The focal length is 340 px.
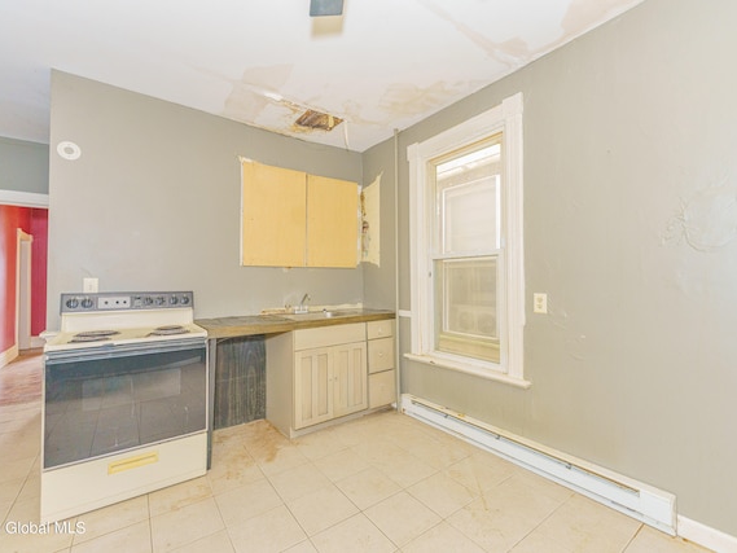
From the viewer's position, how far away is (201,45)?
6.50 ft

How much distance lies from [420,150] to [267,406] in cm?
257

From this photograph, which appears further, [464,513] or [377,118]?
[377,118]

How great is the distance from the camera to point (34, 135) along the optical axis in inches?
119

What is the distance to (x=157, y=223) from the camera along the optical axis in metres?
2.52

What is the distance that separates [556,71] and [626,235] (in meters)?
1.06

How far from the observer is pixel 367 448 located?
2.40 m

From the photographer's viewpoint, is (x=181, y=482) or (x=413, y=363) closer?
(x=181, y=482)

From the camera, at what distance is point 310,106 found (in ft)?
8.81

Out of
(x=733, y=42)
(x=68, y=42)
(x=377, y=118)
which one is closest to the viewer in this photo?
(x=733, y=42)

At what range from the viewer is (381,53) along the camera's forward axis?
2065 millimetres

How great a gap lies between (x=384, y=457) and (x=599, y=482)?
47.8 inches

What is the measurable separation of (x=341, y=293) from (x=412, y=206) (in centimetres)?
113

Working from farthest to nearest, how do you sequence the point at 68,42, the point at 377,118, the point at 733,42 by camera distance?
1. the point at 377,118
2. the point at 68,42
3. the point at 733,42

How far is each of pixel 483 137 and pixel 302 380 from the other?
223cm

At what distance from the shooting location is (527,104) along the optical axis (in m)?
2.16

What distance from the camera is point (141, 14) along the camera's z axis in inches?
69.0

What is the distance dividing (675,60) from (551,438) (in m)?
2.06

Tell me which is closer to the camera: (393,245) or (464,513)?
(464,513)

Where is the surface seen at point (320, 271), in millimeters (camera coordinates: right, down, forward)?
(-470, -51, 3347)

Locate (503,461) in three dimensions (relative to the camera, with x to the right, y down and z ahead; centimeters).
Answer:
(87, 120, 221)

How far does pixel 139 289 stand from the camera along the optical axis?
2.43 metres

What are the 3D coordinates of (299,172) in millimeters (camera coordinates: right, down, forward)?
(-643, -969, 3196)
